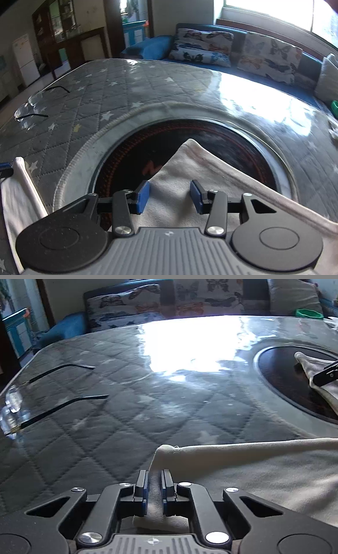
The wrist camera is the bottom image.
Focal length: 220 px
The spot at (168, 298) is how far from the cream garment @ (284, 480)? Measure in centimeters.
about 181.0 cm

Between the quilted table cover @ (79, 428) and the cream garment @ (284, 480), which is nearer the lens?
the cream garment

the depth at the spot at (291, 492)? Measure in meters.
about 0.140 m

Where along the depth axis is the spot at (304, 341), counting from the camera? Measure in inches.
about 15.5 in

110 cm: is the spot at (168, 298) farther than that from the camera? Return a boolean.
true

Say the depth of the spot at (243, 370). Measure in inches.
about 12.0 in

